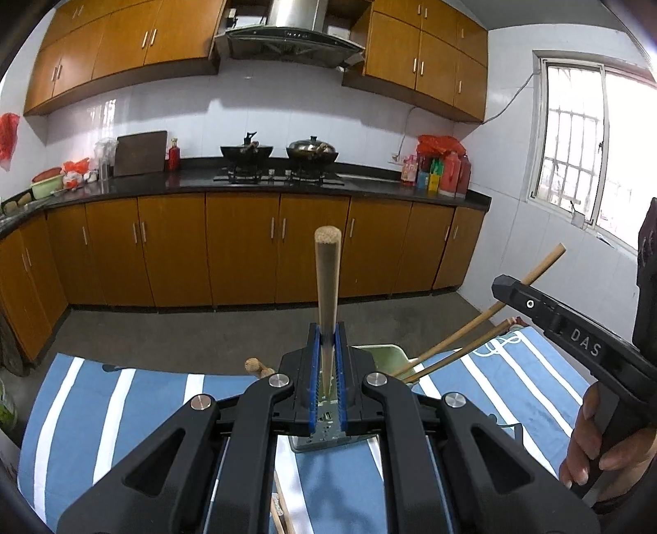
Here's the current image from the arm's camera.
<question>Of the spot at pixel [417, 387] and the spot at pixel [302, 254], which lies nearer to the camera?</question>
<answer>The spot at pixel [417, 387].</answer>
<question>What distance separates the pale green holder from the camera? Round it. If something is missing from the image, reply 'can't see it'.</question>
<answer>It's roughly 0.3 meters from the lens.</answer>
<question>ok so the spot at pixel [240, 249] and the spot at pixel [190, 360], which one is further away from the camera in this shot</question>
<answer>The spot at pixel [240, 249], by depth.</answer>
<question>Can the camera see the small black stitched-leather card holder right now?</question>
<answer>no</answer>
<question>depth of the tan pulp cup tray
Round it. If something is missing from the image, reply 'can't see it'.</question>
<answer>can't see it</answer>
